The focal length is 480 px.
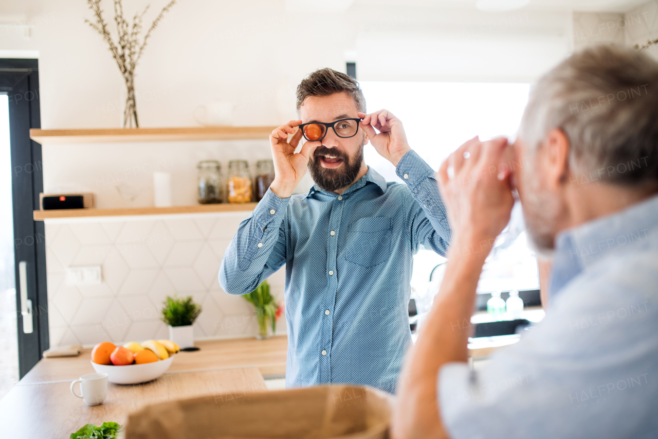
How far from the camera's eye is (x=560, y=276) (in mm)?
607

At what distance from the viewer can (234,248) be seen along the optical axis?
1.45 m

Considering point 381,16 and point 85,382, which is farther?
point 381,16

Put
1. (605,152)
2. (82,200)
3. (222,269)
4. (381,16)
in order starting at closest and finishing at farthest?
(605,152) → (222,269) → (82,200) → (381,16)

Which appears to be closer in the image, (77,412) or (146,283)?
(77,412)

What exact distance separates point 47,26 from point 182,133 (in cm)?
95

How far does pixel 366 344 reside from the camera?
1440mm

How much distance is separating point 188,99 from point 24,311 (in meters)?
1.44

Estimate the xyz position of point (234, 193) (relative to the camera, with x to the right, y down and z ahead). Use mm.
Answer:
(-500, -138, 2506)

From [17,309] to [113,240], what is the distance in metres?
0.65

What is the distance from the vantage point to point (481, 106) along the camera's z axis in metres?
3.05

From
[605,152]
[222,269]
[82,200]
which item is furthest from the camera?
[82,200]

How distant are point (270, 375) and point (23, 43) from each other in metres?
2.14

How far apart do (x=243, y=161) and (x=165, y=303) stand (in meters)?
0.87

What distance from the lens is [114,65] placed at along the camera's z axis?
256cm

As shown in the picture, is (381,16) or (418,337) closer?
(418,337)

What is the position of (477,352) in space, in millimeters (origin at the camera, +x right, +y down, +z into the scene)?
(755, 675, 2410)

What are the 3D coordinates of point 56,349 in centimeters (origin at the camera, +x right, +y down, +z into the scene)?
(-135, 65, 236)

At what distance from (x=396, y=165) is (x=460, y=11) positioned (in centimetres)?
197

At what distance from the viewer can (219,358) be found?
2.24 meters

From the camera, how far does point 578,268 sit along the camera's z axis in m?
0.58

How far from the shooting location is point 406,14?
286 centimetres

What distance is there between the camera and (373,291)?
4.84 feet
